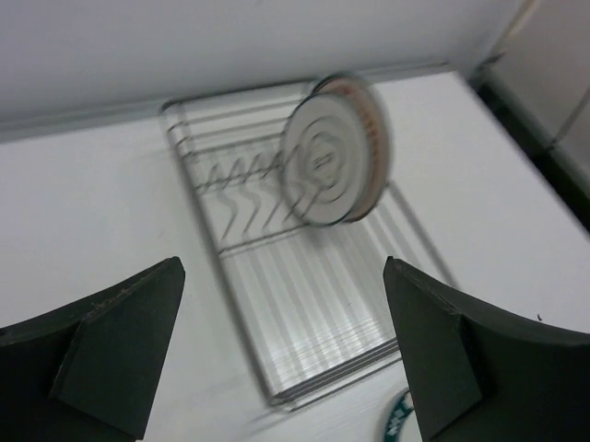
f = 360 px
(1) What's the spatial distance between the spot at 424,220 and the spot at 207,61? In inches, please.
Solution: 18.2 inches
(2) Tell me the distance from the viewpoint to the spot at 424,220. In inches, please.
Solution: 23.3 inches
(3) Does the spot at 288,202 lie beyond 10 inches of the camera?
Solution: yes
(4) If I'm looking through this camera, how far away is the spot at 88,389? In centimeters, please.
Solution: 8.3 centimeters
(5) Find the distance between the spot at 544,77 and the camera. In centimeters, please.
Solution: 84.5 centimeters
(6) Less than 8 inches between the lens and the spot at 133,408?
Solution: yes
